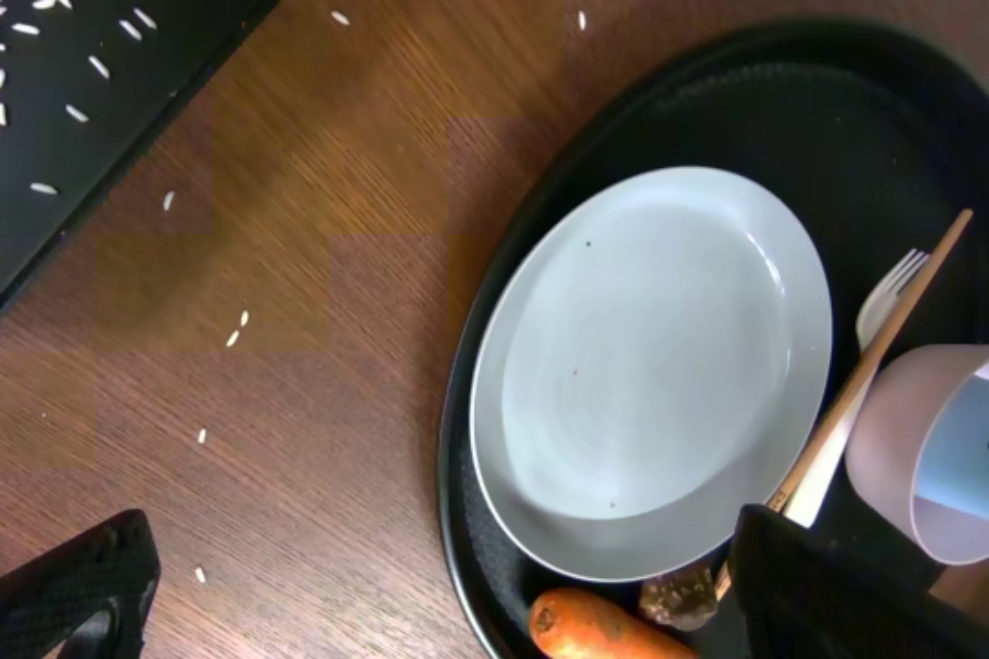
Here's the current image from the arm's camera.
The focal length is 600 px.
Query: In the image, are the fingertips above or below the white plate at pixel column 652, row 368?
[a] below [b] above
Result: [a]
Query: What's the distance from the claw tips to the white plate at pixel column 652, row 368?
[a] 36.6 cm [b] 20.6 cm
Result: [b]
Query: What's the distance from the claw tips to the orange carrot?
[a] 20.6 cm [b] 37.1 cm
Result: [a]
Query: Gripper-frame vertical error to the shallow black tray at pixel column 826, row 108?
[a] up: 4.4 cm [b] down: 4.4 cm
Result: [a]
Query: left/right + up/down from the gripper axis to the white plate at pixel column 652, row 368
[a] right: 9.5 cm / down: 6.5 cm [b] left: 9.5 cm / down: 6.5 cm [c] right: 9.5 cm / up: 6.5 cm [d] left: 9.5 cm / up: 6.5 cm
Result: [a]
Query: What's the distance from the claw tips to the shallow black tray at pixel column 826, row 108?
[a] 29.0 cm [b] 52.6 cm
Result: [a]
